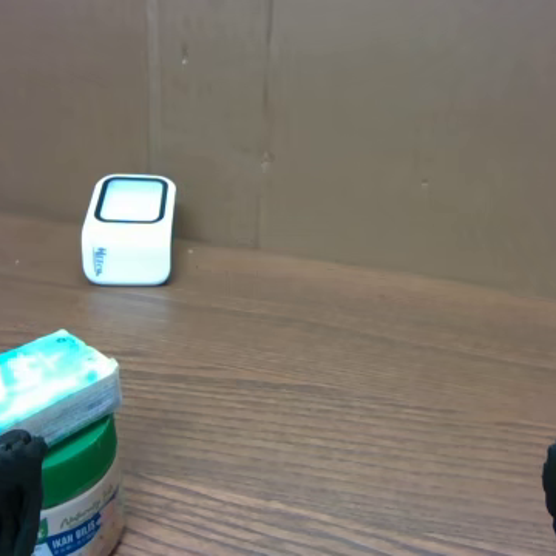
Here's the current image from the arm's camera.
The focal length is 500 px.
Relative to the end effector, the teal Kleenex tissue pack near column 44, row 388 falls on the left.
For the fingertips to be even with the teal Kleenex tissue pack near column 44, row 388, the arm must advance 4.1 inches.
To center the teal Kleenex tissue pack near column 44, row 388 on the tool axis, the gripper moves 4.5 inches left and 2.5 inches down.
